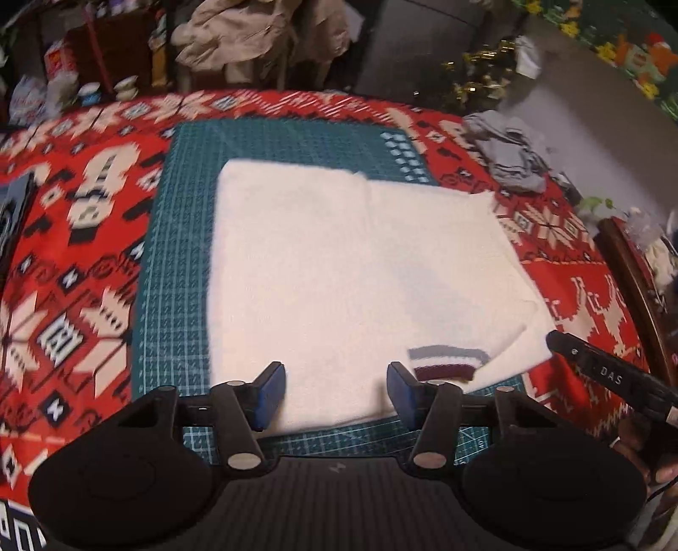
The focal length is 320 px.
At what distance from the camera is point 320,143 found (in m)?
0.333

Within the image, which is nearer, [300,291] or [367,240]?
[300,291]

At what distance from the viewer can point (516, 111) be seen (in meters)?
1.083

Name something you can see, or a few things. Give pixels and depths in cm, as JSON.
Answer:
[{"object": "green cutting mat", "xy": [178, 254], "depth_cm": 22.5}, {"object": "cream knit sweater", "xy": [339, 262], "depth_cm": 22.2}]

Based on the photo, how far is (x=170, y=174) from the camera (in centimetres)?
26.3

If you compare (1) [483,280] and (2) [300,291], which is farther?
(1) [483,280]

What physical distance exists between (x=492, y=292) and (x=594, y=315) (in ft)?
0.665

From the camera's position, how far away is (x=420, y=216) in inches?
11.00

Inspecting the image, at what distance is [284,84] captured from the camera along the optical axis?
91.5cm

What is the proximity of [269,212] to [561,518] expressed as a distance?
0.232 metres

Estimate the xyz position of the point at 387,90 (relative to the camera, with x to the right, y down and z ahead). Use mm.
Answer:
(257, -1079, 1385)

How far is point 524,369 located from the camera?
0.774 feet

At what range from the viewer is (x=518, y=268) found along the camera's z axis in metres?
0.285

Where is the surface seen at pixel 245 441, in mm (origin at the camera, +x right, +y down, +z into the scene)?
(-22, 35, 69)

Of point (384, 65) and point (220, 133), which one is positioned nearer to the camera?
point (220, 133)

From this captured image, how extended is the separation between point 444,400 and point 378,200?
226 millimetres

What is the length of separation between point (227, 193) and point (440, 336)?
196 millimetres

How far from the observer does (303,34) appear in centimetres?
75.6
